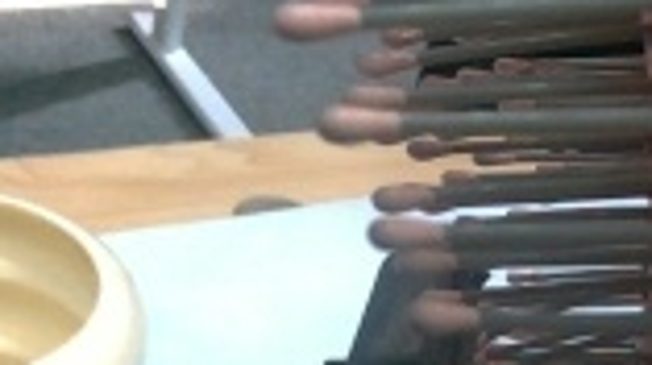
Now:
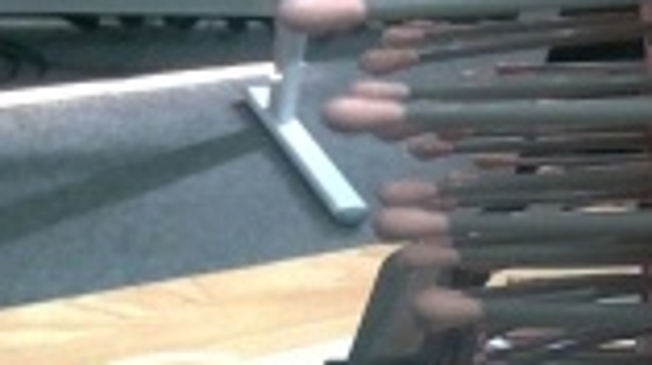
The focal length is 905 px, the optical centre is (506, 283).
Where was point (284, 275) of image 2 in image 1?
[125, 162]
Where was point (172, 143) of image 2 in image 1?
[45, 66]
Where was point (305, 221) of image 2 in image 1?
hidden
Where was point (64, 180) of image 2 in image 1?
out of view
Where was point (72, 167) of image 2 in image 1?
out of view
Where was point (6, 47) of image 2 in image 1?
out of view
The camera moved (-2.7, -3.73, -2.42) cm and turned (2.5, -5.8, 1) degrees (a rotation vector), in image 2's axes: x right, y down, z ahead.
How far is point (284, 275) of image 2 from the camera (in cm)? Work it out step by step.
In image 1: (125, 162)
Lens distortion: small
With the camera's turn undone = (125, 162) rotated by (-2.5, 5.8, -1) degrees = (229, 211)
Disparity in y = 211 - 275 = -64 px
Pixels from centre = 211 - 283 = -72 px
Depth = (focal length × move down - pixels from centre × move ahead) / disparity = (905 × (-3.73) - (-72) × (-2.42)) / (-64) = (-3375.65 - 174.24) / (-64) = -3549.89 / (-64) = 55.5 cm
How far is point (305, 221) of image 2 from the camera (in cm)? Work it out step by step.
In image 1: hidden, so can't triangulate
Depth ≈ 167.0 cm
